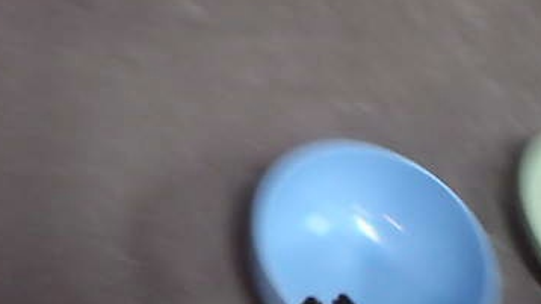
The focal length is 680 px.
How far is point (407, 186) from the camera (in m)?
0.408
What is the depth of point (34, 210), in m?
0.359
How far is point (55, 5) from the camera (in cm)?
46.0
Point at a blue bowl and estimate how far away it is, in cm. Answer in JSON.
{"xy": [352, 220], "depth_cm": 41.1}
